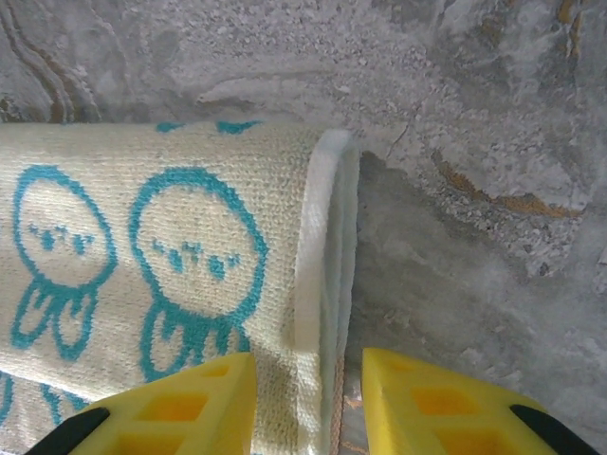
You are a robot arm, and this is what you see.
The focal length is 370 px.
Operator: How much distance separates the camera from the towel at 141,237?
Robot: Close to 0.114 m.
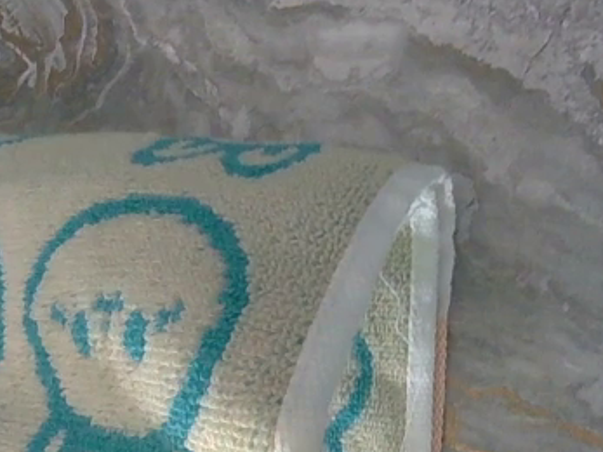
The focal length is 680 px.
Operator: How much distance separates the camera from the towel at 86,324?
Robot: Close to 0.118 m.
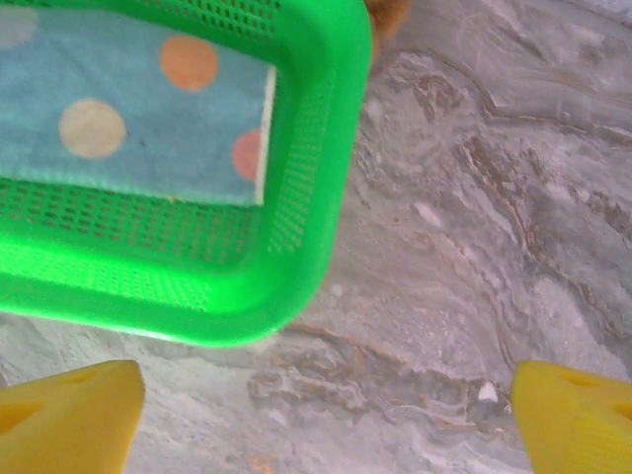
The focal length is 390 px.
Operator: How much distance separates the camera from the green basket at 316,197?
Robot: Close to 0.245 m.
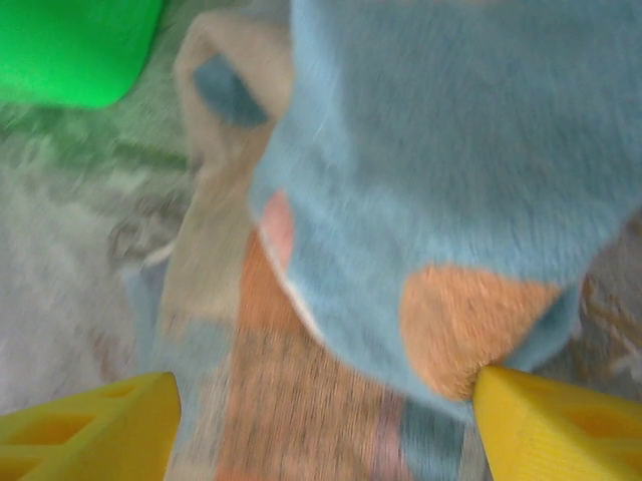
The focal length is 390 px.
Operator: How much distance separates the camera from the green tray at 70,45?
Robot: Close to 0.200 m.
